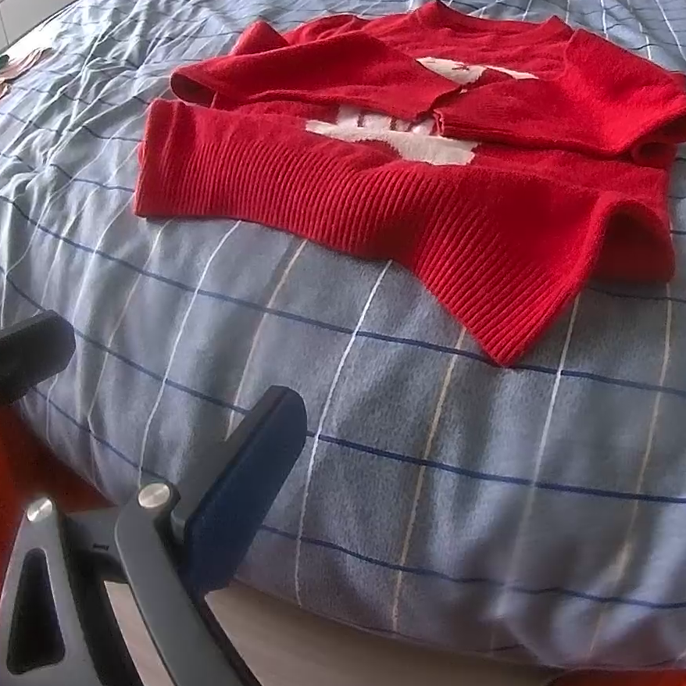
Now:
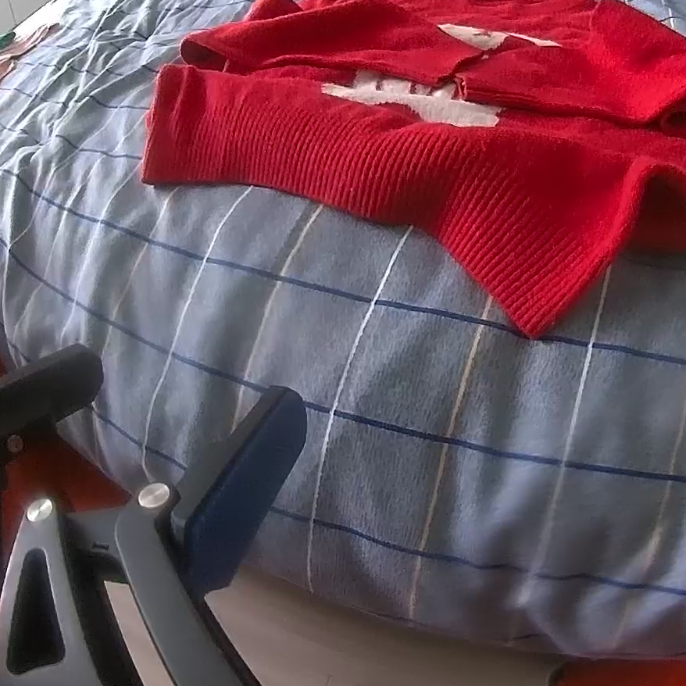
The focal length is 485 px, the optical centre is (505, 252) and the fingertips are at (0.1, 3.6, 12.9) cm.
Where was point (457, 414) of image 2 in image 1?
[433, 438]
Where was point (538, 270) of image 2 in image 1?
[508, 302]
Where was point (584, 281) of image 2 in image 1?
[551, 312]
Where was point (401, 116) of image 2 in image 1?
[380, 154]
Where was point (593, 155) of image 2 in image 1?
[561, 191]
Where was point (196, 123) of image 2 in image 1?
[186, 159]
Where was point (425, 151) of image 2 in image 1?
[401, 190]
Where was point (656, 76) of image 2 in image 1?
[628, 108]
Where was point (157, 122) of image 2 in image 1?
[148, 157]
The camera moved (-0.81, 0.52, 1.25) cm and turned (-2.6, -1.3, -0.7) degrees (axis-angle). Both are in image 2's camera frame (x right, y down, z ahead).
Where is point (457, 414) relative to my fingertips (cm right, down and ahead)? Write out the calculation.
Match in image 1: (433, 438)
Lens distortion: too large to triangulate
Depth by eye ≈ 18.6 cm
Right of the camera ≈ -1.9 cm
Down from the camera ≈ 6.5 cm
From the fingertips = (right, down, depth) - fingertips = (-1.9, 6.5, 18.6) - (0.1, 3.6, 12.9) = (-2.0, 2.9, 5.7) cm
Is that point where the fingertips would close? no
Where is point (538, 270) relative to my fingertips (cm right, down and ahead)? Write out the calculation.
Match in image 1: (508, 302)
Lens distortion: small
With the camera's turn undone = (508, 302) rotated by (2.6, 1.3, 0.7) degrees = (519, 280)
Shift in x = 519 - 538 = -19 px
Pixels from centre = 519 - 505 = 14 px
Depth = (focal length * move right - pixels from centre * move ahead) / shift = (485 * (-0.81) - 14 * 1.25) / (-19) = (-392.85 - 17.5) / (-19) = -410.35 / (-19) = 21.6 cm
Right of the camera = (x - centre x) * depth / focal length = (538 - 505) * 21.6 / 485 = 1.5 cm
Down from the camera = (y - centre y) * depth / focal length = (270 - 252) * 21.6 / 485 = 0.8 cm
From the fingertips = (right, down, depth) - fingertips = (1.5, 0.8, 21.6) - (0.1, 3.6, 12.9) = (1.4, -2.8, 8.7) cm
Is that point where the fingertips would close? no
